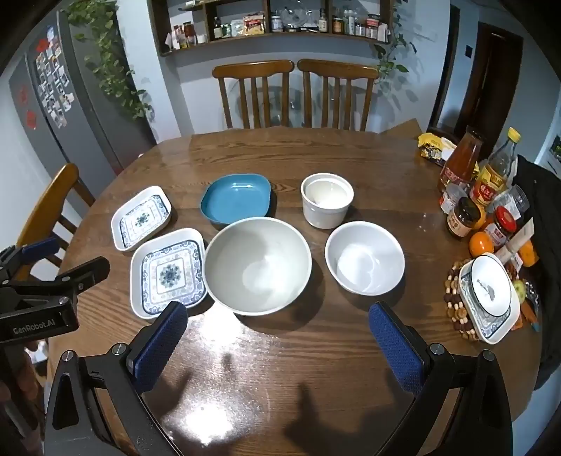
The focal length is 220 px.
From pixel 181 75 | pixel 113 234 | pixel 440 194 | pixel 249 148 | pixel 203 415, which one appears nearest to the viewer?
pixel 203 415

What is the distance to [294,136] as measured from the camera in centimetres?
54.3

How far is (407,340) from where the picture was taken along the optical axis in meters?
0.069

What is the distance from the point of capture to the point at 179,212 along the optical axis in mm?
403

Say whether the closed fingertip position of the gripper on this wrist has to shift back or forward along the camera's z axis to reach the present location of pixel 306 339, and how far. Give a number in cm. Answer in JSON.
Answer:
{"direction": "forward", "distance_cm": 13.2}

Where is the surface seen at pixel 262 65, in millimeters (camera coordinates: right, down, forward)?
(-84, -885, 836)

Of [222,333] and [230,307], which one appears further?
[222,333]

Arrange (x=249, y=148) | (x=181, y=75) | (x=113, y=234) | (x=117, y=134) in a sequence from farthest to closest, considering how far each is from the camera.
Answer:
(x=181, y=75)
(x=117, y=134)
(x=249, y=148)
(x=113, y=234)

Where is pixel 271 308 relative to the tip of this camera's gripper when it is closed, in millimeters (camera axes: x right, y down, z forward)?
(-10, 52, 142)

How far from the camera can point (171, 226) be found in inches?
15.14

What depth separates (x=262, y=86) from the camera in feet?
3.216

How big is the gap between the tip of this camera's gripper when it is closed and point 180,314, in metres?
0.060

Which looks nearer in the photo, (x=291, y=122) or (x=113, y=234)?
(x=113, y=234)

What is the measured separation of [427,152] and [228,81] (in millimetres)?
1130

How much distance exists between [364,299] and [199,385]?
26.0cm

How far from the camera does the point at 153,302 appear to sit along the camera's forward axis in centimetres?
29.1

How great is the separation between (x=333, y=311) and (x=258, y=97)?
1197 millimetres

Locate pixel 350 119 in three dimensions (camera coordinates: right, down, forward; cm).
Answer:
(41.4, -69.7, 106.5)

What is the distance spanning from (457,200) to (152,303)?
596 millimetres

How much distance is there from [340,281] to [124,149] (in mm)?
1419

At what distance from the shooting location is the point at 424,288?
28.5 centimetres

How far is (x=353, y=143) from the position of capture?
51.7 cm

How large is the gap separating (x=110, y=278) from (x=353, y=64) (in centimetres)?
131.3

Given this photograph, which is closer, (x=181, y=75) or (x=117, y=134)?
(x=117, y=134)

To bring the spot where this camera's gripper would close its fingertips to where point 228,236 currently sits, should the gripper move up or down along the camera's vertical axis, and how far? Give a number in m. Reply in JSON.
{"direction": "up", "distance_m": 0.041}

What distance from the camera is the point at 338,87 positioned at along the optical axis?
93.9cm

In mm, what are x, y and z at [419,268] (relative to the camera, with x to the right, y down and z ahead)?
(237, 49, 306)
